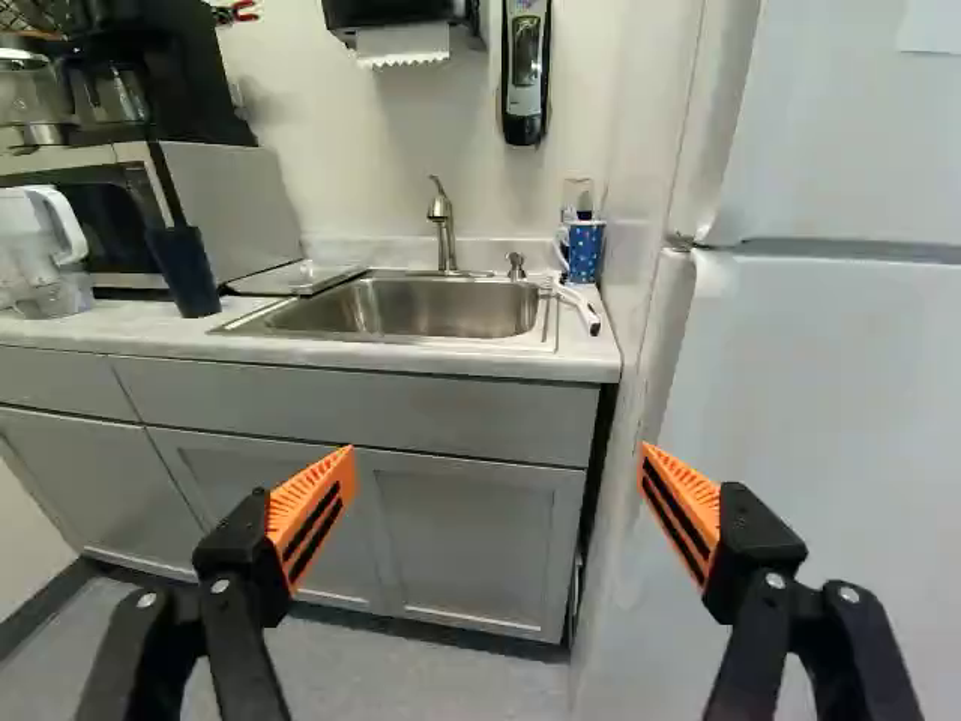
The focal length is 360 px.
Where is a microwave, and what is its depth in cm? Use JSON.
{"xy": [234, 212], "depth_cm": 84.8}
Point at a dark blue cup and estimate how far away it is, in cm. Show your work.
Location: (183, 269)
Opposite edges: (170, 228), (199, 316)
Size in pixels = sqrt((199 - 170)^2 + (316 - 228)^2) = 93 px
Real size: about 16.4 cm
Depth = focal length * real size / size in pixels = 360 * 16.4 / 93 = 63.5 cm
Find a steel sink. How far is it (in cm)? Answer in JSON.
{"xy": [430, 310], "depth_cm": 98.5}
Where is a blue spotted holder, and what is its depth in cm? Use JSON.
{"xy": [584, 250], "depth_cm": 84.9}
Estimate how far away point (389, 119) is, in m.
0.937
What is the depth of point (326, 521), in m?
0.150
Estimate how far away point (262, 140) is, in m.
1.005
